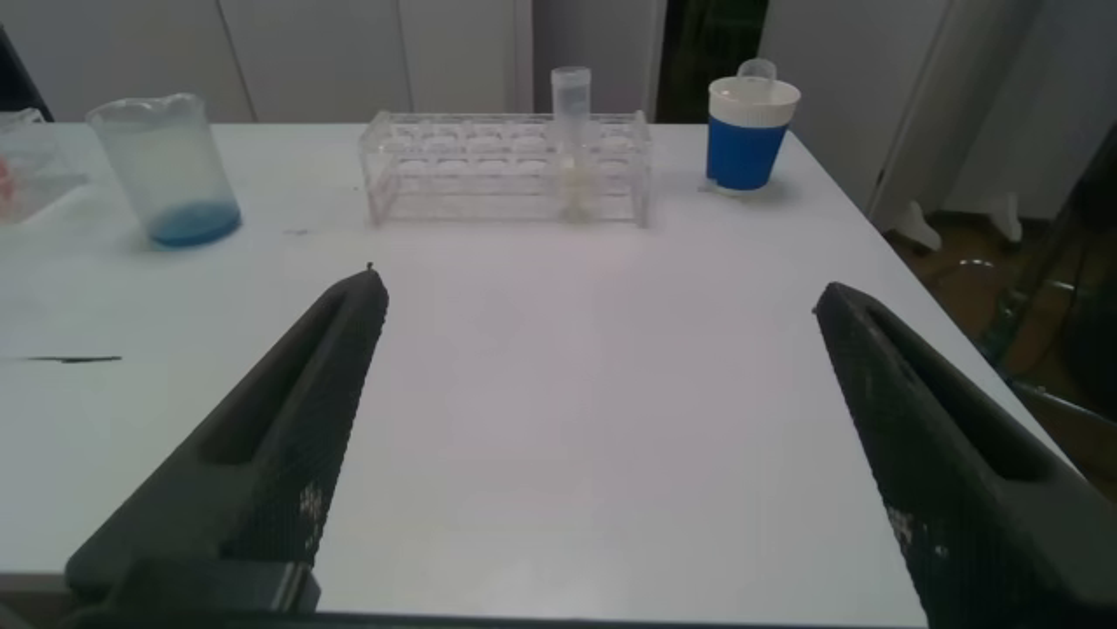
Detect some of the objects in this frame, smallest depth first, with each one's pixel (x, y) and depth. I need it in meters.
clear plastic beaker: [163, 152], 0.420 m
plastic test tube: [569, 84], 0.455 m
blue and white cup: [751, 112], 0.477 m

